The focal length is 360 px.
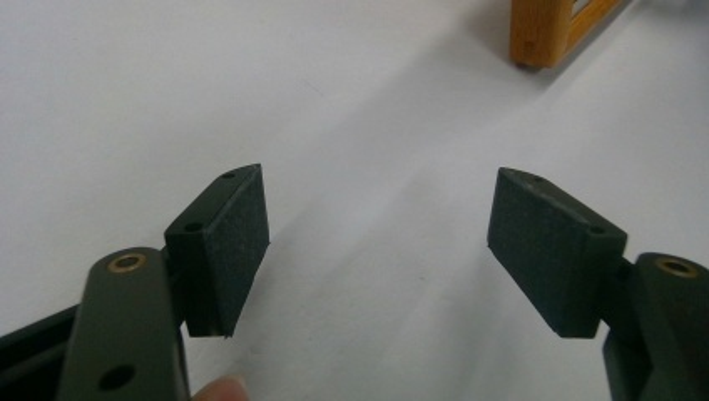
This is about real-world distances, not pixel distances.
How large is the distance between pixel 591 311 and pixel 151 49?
0.593ft

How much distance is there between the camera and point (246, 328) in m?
0.11

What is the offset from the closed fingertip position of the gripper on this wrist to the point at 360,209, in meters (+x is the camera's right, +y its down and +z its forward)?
(-0.003, 0.008, 0.021)

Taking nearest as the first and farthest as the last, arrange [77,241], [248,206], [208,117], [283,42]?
[248,206]
[77,241]
[208,117]
[283,42]

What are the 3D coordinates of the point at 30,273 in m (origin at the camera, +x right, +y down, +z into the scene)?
(-0.098, 0.022, 0.109)

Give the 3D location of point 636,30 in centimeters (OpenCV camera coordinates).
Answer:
(15.0, -9.1, 19.2)

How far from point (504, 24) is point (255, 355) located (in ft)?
0.62

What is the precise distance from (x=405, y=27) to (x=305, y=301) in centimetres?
13.9

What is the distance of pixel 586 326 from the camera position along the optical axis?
0.247 feet

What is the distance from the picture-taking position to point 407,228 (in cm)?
12.7

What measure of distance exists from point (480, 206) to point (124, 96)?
144 millimetres

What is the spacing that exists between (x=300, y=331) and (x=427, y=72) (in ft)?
0.40

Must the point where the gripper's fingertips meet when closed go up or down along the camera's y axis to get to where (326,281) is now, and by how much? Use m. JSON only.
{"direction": "down", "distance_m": 0.030}

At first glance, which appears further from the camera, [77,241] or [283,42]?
[283,42]

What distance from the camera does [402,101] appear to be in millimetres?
155

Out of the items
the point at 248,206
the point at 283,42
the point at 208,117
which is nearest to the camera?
the point at 248,206

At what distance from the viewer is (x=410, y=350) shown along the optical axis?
0.11 meters

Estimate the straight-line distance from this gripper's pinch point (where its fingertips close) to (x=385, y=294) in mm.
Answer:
36

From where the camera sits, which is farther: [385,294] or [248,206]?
[385,294]

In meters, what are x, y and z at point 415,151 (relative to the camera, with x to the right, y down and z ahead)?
(0.024, -0.020, 0.143)

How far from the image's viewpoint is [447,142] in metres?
0.15

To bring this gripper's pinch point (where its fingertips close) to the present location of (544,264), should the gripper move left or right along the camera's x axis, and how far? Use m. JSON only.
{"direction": "right", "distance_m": 0.038}

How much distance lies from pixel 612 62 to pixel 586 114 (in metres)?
0.04

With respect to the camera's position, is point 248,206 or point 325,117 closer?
point 248,206

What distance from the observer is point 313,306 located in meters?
0.11

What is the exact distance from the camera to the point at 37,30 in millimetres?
153

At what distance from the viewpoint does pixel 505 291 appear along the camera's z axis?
0.12 meters
